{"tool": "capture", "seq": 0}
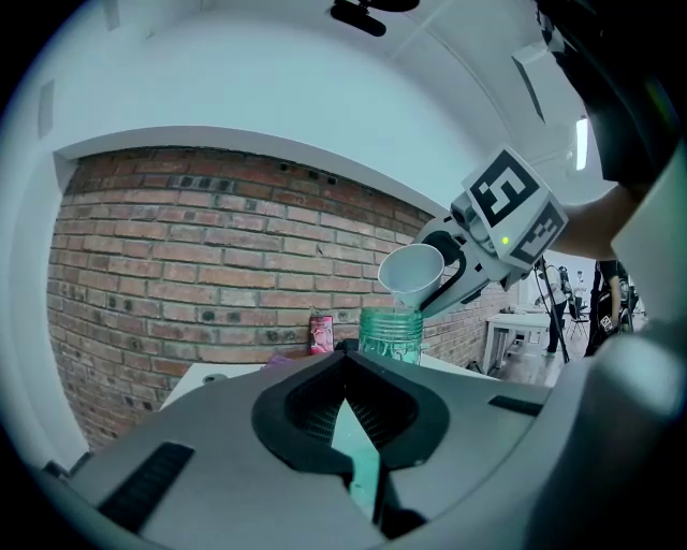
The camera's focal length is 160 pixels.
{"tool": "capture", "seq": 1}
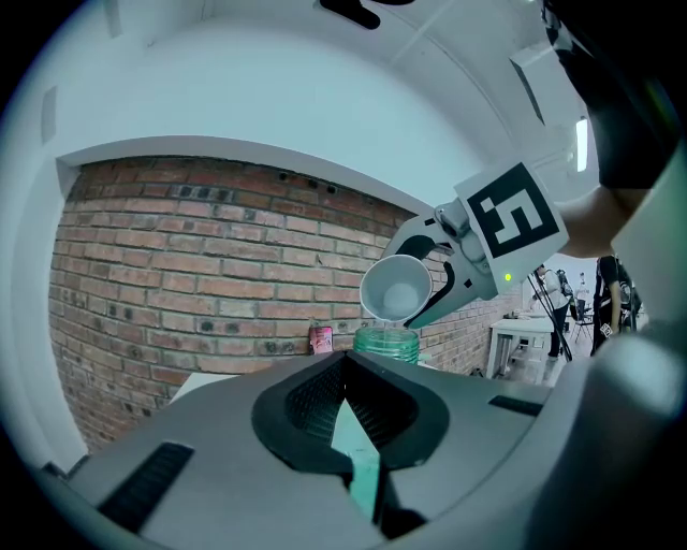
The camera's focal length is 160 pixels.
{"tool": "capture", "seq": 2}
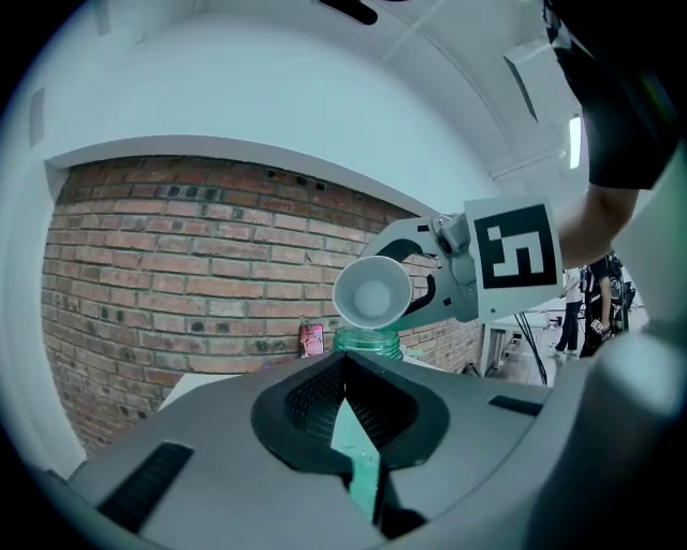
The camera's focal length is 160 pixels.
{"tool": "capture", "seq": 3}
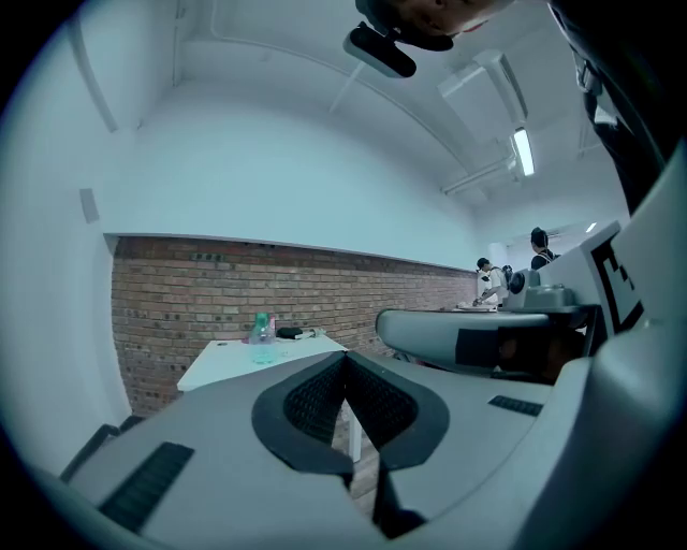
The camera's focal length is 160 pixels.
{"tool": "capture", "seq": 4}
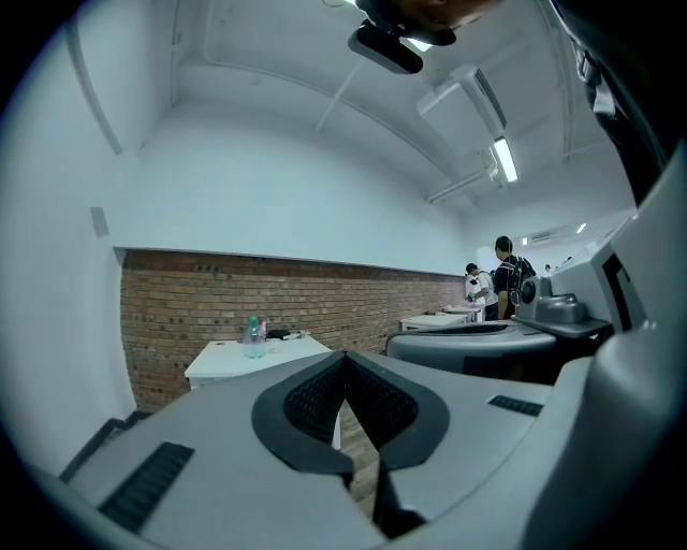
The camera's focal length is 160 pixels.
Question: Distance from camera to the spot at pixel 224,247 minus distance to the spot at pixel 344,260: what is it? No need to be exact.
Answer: -52 cm

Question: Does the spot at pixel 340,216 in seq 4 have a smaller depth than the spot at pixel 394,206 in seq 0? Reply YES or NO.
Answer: NO

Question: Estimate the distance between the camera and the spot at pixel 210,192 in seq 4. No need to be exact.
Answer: 102 cm

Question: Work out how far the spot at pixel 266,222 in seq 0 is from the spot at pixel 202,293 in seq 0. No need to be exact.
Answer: 30 cm

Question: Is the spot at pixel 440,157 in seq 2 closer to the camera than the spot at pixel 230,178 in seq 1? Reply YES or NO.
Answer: NO

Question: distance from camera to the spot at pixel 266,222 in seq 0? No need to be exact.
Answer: 49 cm

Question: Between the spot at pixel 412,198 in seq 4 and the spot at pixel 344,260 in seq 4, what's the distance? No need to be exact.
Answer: 184 cm

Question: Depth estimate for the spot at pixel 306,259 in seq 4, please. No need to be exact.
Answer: 139 cm

